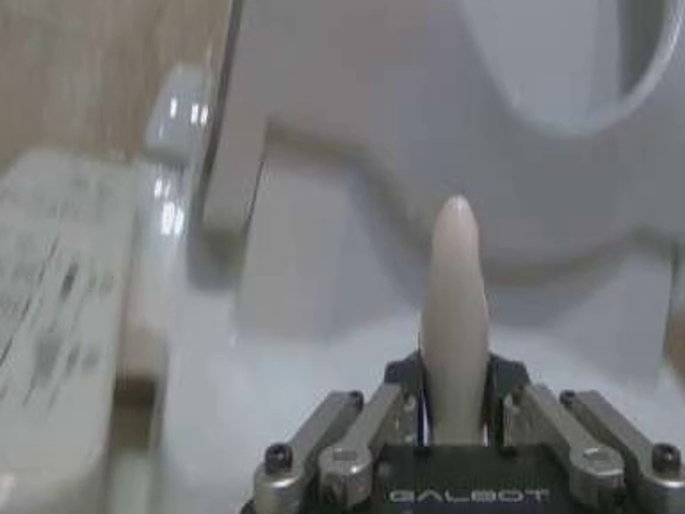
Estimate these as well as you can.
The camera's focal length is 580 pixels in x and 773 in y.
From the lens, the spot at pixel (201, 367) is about thirty-one centimetres away.
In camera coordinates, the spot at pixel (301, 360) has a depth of thirty-three centimetres.
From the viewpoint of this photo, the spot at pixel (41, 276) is twenty-four centimetres away.
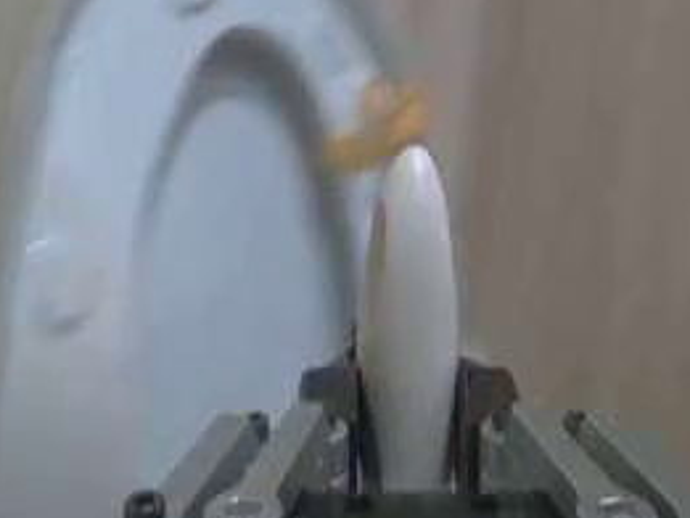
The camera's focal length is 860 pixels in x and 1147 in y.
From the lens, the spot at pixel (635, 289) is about ninety-four centimetres away.
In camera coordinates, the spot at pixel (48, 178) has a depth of fifty-seven centimetres.
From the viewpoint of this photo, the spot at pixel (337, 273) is seventy-four centimetres away.
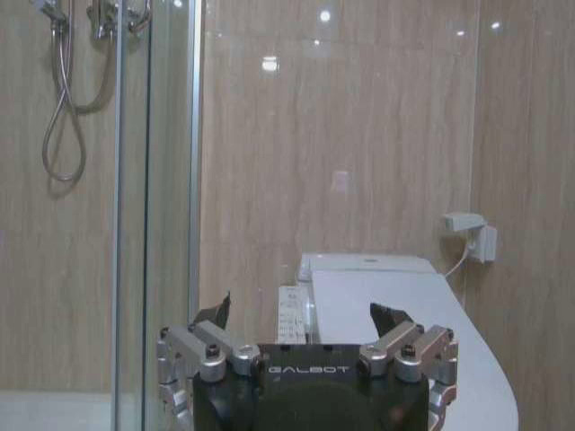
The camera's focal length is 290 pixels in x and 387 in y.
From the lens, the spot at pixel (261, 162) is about one hundred five centimetres away.
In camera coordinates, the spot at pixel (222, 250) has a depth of one hundred two centimetres.
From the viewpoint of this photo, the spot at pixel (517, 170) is ninety-two centimetres away.
